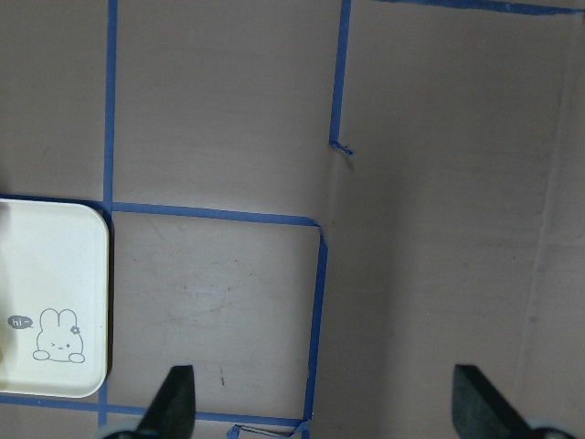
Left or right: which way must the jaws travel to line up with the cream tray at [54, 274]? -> left
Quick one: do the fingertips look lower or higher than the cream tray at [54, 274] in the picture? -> lower
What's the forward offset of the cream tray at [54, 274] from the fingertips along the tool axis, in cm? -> about 30.7 cm
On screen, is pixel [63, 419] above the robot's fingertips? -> no
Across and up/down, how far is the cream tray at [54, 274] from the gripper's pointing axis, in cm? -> left 28.3 cm; down 3.7 cm
